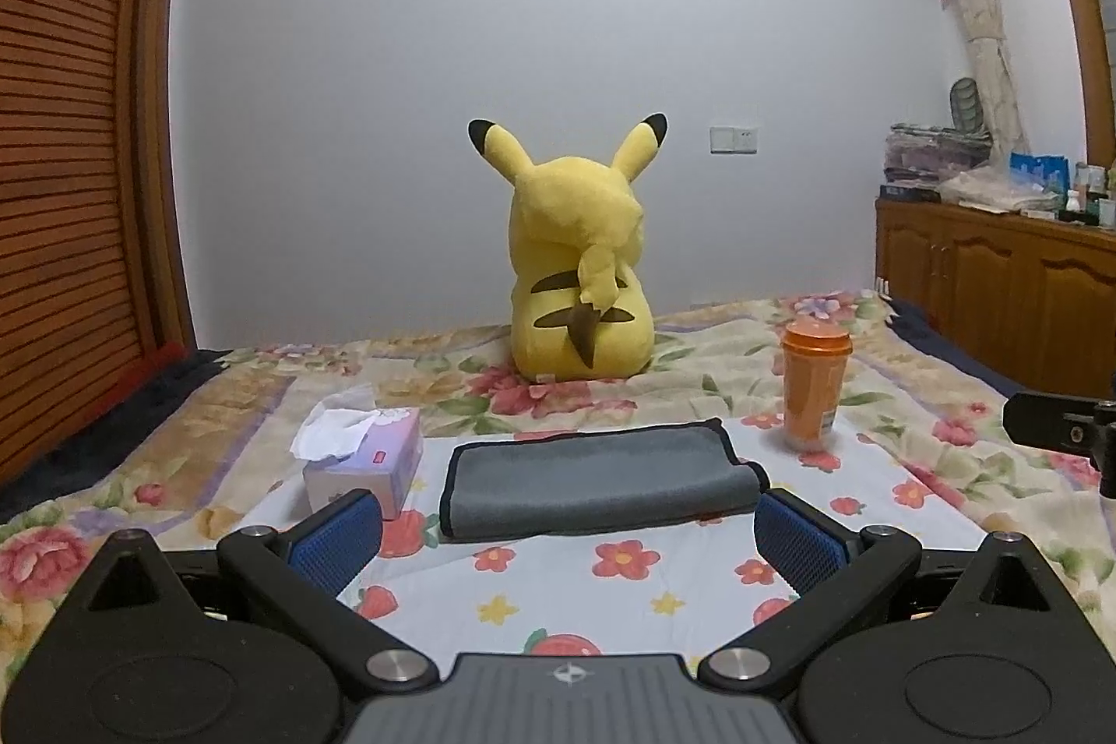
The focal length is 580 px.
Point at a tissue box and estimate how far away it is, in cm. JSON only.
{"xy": [382, 466], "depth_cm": 50.9}
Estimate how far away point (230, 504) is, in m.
0.556
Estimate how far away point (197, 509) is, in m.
0.532
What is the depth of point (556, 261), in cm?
90.1
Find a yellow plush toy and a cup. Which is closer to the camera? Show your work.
Yellow plush toy: pixel (582, 322), depth ≈ 86.2 cm
Cup: pixel (815, 350), depth ≈ 57.7 cm
Depths: 57.7 < 86.2
Closer to the camera: cup
